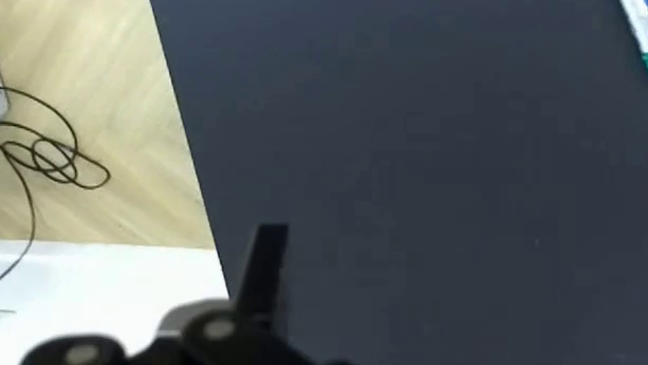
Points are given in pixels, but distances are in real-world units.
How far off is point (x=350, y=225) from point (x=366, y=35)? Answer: 17.3 cm
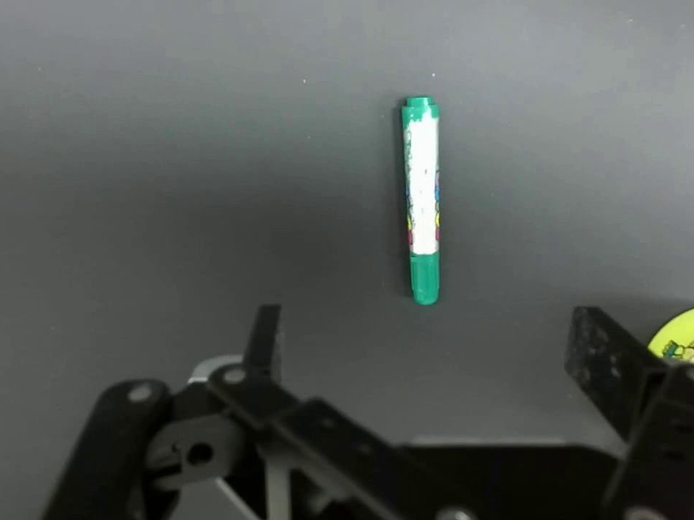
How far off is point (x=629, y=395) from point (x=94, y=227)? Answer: 28.8 cm
